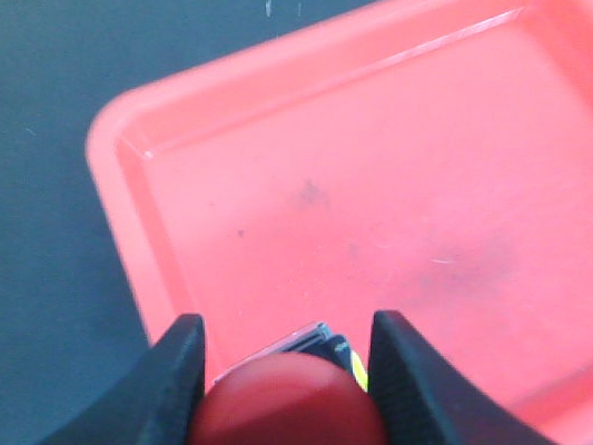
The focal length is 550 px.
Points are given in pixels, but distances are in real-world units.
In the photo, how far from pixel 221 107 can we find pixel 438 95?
0.458 ft

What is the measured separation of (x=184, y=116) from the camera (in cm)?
33.1

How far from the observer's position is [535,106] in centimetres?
35.4

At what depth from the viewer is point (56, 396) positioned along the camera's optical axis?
28.8cm

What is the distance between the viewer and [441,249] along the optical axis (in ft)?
1.042

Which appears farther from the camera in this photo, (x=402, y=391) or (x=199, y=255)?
(x=199, y=255)

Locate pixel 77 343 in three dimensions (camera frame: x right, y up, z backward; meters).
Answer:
(-0.118, -0.065, -0.298)

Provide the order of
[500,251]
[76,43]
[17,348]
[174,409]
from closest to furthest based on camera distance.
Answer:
[174,409] → [17,348] → [500,251] → [76,43]

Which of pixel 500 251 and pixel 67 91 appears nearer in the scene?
pixel 500 251

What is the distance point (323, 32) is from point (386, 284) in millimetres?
157

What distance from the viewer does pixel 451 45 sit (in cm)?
37.1

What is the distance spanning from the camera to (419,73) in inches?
14.25

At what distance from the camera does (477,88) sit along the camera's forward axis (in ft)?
1.176

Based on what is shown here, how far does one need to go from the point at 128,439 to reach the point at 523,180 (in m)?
0.312

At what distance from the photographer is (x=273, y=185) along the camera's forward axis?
0.331 m

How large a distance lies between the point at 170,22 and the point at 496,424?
0.365 metres

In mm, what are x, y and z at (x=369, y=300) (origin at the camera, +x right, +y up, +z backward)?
(41, -43, -306)

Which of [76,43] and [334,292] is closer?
[334,292]

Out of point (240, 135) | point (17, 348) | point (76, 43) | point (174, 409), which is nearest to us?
point (174, 409)

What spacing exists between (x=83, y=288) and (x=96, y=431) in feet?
0.834

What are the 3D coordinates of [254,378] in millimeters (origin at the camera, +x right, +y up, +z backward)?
(-7, -26, -91)

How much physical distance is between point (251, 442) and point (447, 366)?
33 mm

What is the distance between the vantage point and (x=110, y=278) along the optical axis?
31.1 centimetres
